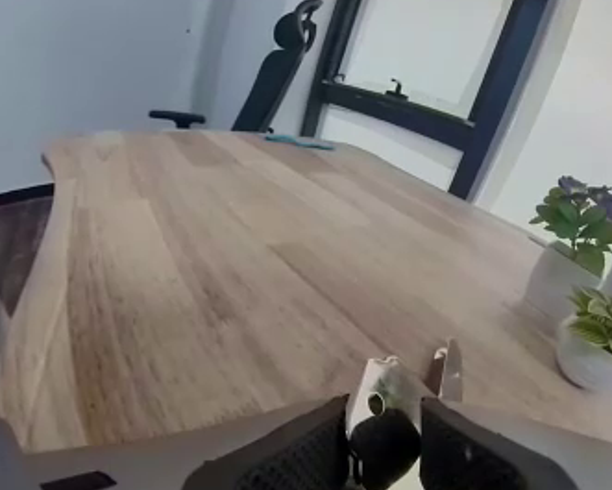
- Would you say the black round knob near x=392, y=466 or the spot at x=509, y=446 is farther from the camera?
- the black round knob near x=392, y=466
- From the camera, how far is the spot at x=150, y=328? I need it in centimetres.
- 15.0 centimetres
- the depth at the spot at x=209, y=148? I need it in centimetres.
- 49.9 centimetres
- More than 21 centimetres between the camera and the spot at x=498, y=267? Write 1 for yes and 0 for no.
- 1
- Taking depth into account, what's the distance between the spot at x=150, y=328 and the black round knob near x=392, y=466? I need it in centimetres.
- 14.0 centimetres
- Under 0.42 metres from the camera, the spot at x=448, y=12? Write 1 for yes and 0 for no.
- 0
